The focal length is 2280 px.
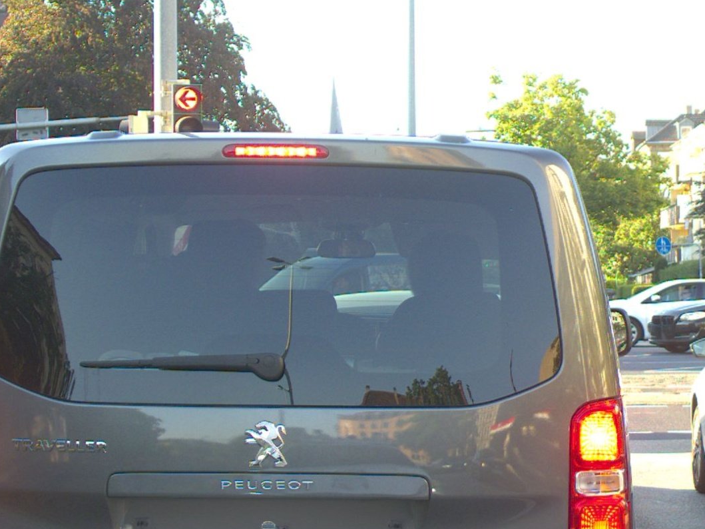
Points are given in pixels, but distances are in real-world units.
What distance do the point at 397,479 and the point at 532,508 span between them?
34 cm

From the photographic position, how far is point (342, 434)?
5498mm

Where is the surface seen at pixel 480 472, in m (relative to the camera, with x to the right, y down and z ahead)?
(0.31, 0.50, 5.48)

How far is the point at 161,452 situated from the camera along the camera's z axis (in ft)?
18.1

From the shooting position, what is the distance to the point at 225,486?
17.9ft

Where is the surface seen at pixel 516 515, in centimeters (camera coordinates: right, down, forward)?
(40, 60, 550)

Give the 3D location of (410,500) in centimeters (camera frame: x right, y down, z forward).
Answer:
(14, 57, 550)

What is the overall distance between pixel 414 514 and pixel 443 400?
280 millimetres

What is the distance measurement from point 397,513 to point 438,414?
0.30 meters

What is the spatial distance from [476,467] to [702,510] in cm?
1015

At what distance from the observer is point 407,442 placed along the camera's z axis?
5492 millimetres

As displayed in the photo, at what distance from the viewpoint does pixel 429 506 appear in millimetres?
5472

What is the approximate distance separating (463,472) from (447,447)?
0.23 ft

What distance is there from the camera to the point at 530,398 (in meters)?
5.46

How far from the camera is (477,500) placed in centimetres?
546

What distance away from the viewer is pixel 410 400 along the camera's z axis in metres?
5.46

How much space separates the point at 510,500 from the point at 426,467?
22 cm

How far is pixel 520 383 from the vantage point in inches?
221
